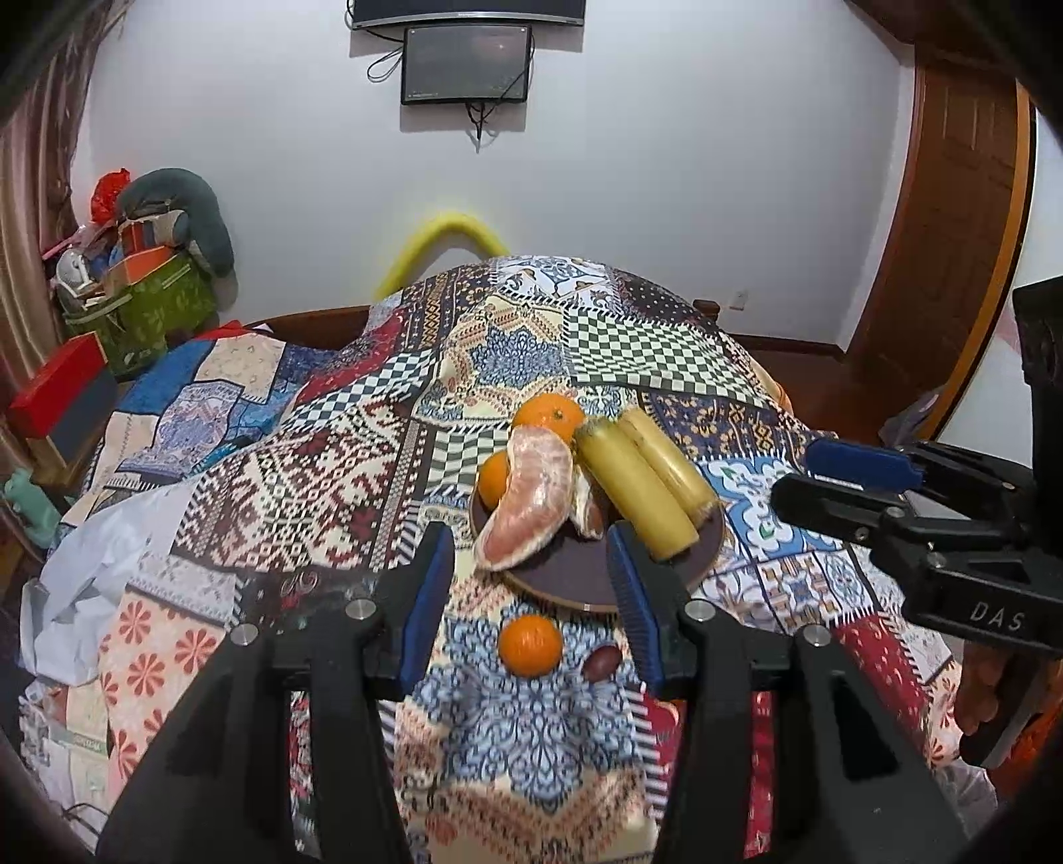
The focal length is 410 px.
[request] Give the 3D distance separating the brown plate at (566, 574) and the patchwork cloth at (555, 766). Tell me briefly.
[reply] About 0.130m.
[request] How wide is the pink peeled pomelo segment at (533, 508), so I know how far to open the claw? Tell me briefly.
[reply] I'd estimate 0.043m.
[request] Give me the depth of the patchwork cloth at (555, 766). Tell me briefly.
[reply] Roughly 0.159m.
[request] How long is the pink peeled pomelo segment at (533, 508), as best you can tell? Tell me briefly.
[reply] It's about 0.095m long.
